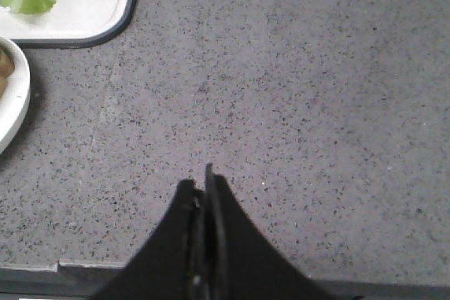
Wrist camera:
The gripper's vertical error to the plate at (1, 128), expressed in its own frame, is 0.060 m down.
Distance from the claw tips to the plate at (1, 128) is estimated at 0.254 m.
